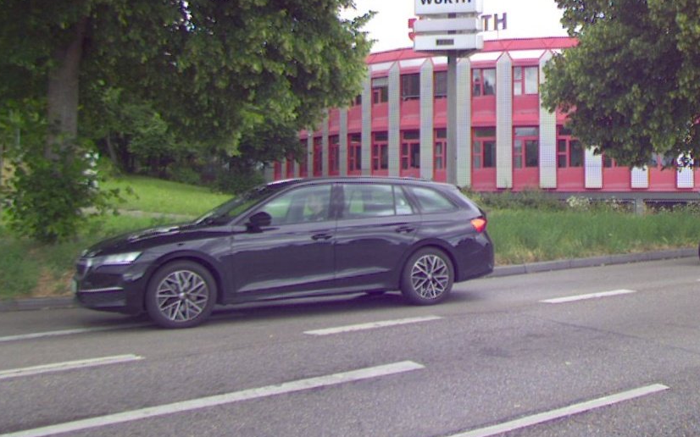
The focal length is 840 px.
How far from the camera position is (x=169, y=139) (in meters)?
15.1

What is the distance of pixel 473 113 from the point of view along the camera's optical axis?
4037 centimetres

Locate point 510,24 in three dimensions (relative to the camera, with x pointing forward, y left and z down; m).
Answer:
(40.97, -8.02, -9.32)

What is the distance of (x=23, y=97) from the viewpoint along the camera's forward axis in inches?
600

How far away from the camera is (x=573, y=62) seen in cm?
1851

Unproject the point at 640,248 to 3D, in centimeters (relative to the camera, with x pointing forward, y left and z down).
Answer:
(1477, -527, 55)

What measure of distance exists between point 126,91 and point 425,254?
256 inches

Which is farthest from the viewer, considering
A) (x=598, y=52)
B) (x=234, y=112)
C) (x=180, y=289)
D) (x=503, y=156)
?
(x=503, y=156)

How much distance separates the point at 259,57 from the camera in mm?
11827

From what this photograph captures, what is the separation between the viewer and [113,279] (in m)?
8.63

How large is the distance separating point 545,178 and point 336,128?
13447 mm

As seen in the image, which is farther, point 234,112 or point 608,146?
point 608,146

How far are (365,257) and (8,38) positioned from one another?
644 centimetres

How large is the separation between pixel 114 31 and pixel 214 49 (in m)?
1.25

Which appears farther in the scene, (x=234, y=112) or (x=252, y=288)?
(x=234, y=112)

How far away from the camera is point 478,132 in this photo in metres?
40.9

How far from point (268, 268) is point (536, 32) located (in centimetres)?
3288

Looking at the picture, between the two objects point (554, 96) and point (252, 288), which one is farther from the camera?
point (554, 96)

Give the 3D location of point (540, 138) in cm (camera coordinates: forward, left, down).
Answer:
(3869, -898, -361)

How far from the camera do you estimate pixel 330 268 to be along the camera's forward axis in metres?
9.09

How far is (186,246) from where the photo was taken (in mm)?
8614

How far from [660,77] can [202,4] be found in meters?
10.7

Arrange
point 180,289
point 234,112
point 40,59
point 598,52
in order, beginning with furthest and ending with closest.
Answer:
point 598,52, point 234,112, point 40,59, point 180,289
